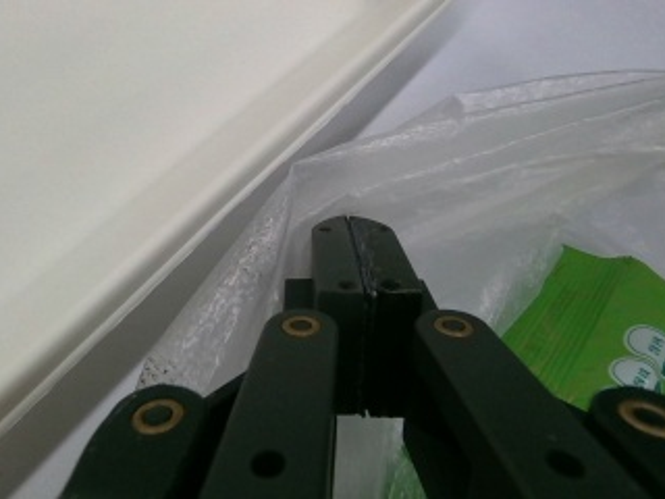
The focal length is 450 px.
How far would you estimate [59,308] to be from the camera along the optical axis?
0.089m

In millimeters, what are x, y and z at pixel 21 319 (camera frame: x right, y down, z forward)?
(-63, 14, 86)

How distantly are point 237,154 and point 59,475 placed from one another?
0.263 feet

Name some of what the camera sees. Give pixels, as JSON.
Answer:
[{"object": "green packet", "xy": [632, 321]}]

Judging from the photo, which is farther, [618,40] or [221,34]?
[618,40]

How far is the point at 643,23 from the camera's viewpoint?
7.82 inches

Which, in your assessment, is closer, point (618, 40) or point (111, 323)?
point (111, 323)

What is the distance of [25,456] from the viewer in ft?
0.266

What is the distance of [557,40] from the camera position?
0.177 m

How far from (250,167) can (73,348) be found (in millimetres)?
56

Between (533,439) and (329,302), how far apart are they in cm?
3.7

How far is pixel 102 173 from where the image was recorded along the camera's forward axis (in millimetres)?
102

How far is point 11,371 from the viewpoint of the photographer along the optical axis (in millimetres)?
82

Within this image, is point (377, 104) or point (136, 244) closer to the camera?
point (136, 244)

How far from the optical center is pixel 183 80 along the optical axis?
0.387 ft

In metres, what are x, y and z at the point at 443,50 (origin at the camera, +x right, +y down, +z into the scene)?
(0.037, -0.067, 0.154)

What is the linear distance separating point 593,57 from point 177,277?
17.8 centimetres

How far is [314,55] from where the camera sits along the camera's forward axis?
5.33 inches
